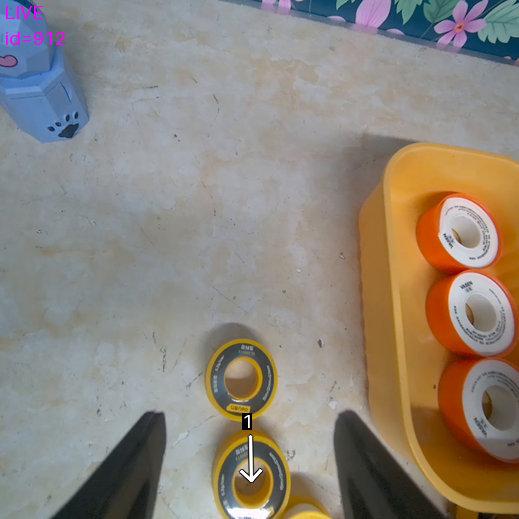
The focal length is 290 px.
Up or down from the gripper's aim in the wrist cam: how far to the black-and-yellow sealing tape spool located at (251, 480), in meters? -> down 0.144m
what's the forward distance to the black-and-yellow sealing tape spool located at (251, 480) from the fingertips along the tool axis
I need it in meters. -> 0.060m
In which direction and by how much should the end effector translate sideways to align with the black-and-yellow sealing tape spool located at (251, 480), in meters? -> left 0.003m
